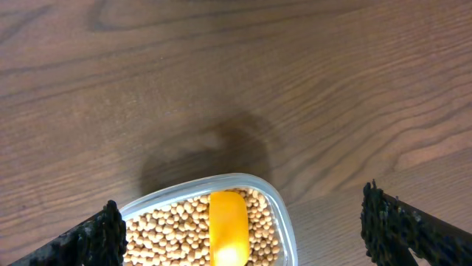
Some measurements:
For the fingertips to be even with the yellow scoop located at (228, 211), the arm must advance 79 mm.
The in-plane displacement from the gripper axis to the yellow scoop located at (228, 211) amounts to 4 mm left and 69 mm down.
